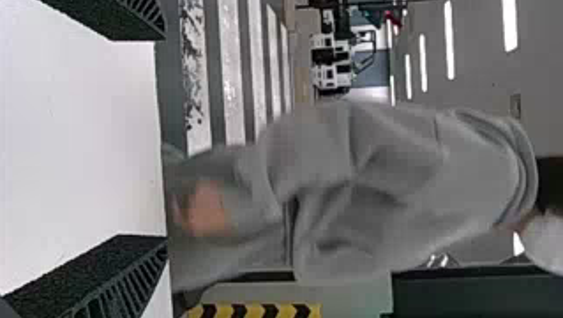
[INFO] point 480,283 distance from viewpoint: 144.6cm
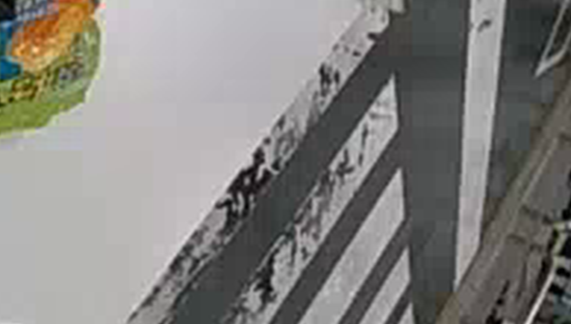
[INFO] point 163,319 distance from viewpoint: 206.3cm
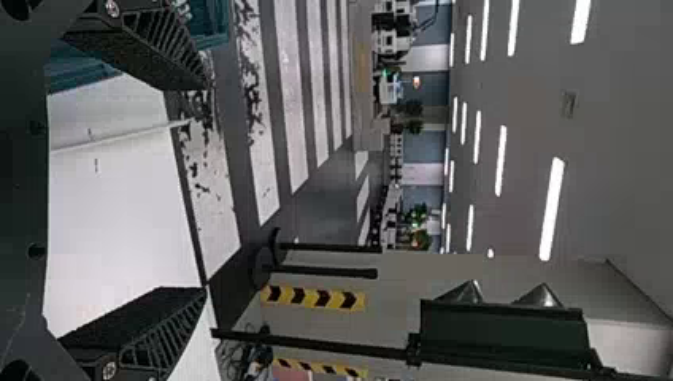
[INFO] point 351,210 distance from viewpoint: 655.6cm
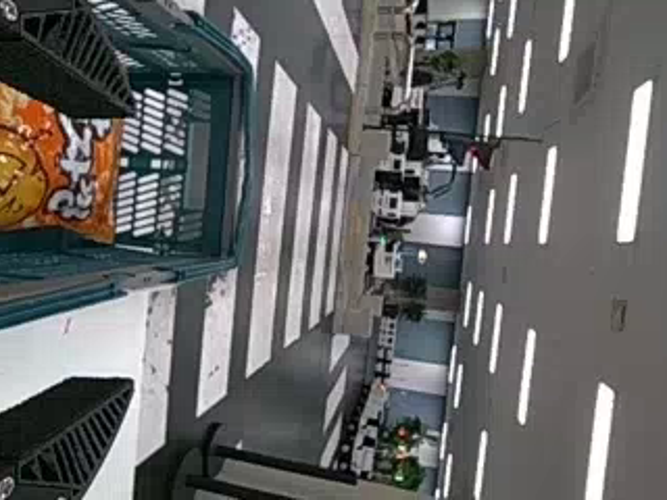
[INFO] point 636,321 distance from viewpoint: 341.8cm
